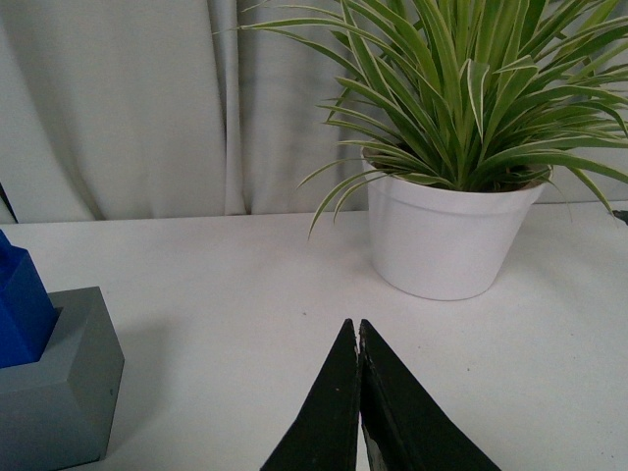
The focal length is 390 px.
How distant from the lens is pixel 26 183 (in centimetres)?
52.3

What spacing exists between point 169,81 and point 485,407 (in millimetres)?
467

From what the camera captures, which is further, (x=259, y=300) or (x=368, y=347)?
(x=259, y=300)

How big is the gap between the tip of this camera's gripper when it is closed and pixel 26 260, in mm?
232

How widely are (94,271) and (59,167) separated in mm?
157

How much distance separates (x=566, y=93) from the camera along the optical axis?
0.918 feet

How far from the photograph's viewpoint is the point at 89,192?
559mm

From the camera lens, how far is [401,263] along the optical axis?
1.346 feet

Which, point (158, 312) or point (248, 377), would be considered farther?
point (158, 312)

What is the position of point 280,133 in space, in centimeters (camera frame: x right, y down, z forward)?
(-4.5, -14.1, 51.8)

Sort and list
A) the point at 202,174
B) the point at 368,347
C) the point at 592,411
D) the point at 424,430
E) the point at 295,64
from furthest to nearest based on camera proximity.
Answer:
1. the point at 202,174
2. the point at 295,64
3. the point at 592,411
4. the point at 368,347
5. the point at 424,430

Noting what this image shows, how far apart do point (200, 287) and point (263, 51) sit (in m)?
0.281

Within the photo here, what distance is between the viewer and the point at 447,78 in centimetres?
32.3

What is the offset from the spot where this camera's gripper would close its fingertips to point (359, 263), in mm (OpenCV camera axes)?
(48, 6, 386)

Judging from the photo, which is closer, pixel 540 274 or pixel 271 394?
pixel 271 394

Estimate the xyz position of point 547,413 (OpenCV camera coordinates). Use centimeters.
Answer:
(18.2, 13.5, 30.2)

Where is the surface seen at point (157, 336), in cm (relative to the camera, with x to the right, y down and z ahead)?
(-15.1, 9.2, 37.4)

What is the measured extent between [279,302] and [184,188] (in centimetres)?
24.4

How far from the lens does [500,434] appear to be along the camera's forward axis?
0.940 feet

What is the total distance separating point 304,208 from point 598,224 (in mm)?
445

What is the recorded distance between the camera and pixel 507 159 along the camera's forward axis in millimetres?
315

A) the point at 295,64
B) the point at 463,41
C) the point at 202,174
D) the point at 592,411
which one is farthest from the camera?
the point at 202,174

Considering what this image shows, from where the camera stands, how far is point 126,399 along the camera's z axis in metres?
0.312

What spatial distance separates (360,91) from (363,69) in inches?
1.59

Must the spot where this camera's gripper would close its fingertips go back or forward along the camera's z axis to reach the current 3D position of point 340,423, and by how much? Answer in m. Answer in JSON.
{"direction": "back", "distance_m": 0.036}

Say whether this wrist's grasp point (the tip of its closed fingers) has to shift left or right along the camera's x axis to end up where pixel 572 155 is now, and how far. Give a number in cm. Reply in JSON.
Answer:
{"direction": "right", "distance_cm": 16.8}

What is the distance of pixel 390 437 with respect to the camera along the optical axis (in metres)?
0.067
